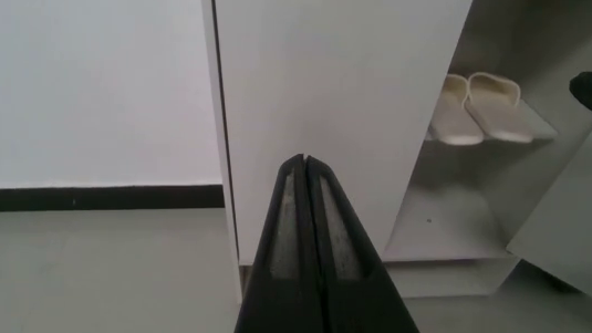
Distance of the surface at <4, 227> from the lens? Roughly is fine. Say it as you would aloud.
eighty-seven centimetres
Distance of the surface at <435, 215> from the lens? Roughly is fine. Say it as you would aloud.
seventy-eight centimetres
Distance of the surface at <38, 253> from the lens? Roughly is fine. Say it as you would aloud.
eighty-two centimetres
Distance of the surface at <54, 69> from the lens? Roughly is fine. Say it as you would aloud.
sixty-nine centimetres
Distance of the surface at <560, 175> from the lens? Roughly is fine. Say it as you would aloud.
fifty-eight centimetres
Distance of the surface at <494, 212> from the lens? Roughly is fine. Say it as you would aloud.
seventy-nine centimetres
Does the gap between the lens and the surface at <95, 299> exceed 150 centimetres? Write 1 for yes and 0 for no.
0
